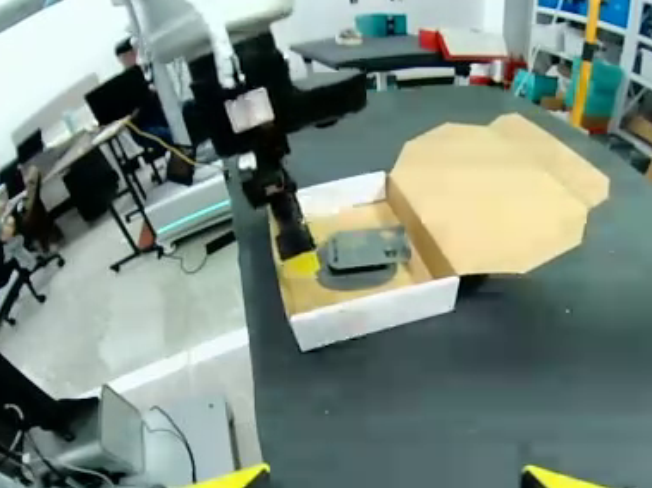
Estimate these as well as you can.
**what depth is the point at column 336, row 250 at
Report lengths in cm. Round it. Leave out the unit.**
37

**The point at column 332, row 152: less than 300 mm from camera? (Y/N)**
N

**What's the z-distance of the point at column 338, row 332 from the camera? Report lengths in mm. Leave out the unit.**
294

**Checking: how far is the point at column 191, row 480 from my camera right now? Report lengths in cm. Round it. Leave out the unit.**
81

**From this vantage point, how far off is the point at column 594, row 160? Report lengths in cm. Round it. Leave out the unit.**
52

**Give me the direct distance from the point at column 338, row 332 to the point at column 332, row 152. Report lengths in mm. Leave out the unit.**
391

